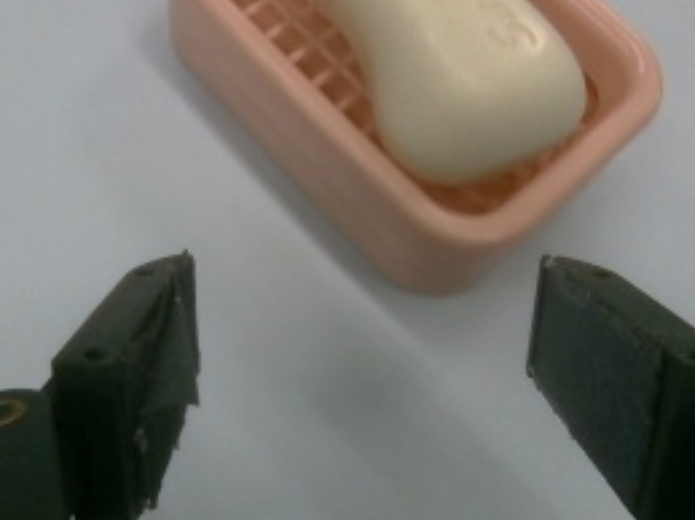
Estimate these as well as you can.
### What depth does the camera see the soap seen at 441,54 at (inches)?
5.1

### Give me the depth of the spot at pixel 165,12. (Unit: inches)
6.8

### How far away does the spot at pixel 197,167 sit from the point where this was shot (inches)?
6.2

